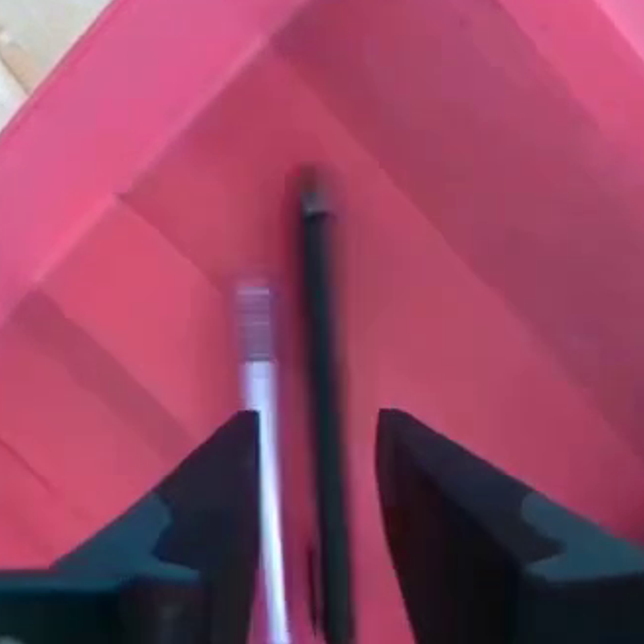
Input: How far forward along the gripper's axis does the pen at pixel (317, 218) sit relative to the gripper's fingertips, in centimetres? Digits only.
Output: 6.6
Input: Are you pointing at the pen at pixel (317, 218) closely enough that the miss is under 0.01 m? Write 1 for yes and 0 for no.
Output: 0
